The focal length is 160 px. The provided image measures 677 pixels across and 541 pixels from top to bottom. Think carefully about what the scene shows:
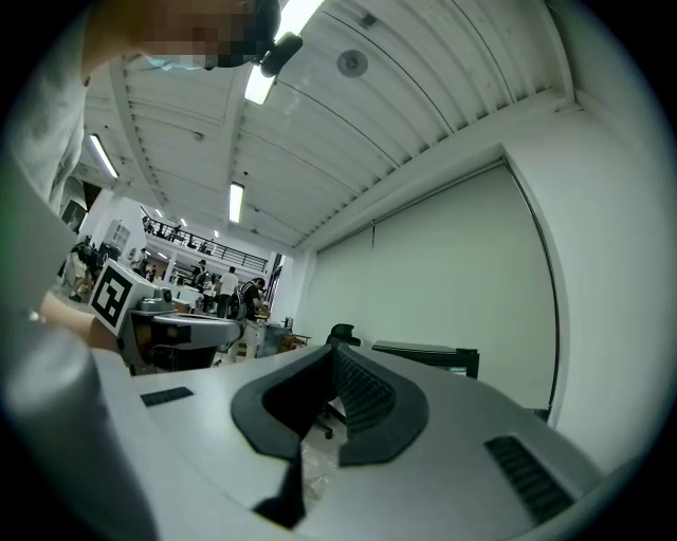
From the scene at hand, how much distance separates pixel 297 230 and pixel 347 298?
209.7cm

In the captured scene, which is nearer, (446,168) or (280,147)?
(446,168)

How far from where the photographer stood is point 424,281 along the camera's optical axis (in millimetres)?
1396

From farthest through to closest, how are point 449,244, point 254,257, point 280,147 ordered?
1. point 254,257
2. point 280,147
3. point 449,244

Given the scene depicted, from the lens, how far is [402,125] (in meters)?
1.21

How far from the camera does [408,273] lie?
1571mm

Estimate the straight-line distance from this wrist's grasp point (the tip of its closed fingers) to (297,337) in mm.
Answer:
2859

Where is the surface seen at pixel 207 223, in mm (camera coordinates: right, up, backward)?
(-3241, 1086, -3227)

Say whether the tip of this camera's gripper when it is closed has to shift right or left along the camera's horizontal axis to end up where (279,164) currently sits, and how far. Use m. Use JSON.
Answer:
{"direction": "left", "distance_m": 0.792}

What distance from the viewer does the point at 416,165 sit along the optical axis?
4.913ft

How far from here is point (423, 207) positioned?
1.62 m

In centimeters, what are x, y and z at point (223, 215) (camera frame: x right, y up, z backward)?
(-259.4, 118.2, -305.2)

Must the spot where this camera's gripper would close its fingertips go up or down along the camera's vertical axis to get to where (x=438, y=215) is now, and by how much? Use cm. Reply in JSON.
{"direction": "up", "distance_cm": 59.2}

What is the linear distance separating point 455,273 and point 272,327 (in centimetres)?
300.4

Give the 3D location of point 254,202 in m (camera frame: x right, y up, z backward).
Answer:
(-1.594, 1.232, -2.694)

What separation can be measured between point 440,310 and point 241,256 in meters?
6.29

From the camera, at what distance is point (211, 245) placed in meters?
5.05

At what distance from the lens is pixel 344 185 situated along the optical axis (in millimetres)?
2136

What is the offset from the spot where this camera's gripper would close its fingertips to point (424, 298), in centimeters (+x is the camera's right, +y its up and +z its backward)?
(80.1, -23.6, -124.1)

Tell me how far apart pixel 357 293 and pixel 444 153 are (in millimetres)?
1940

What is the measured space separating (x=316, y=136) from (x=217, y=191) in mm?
2187

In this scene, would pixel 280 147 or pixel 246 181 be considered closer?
pixel 280 147

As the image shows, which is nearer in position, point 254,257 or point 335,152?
point 335,152

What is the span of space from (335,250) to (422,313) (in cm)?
198.9

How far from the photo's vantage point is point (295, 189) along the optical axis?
7.648ft

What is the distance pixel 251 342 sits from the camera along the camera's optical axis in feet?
6.80

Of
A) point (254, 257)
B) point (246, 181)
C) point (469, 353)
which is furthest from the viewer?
point (254, 257)
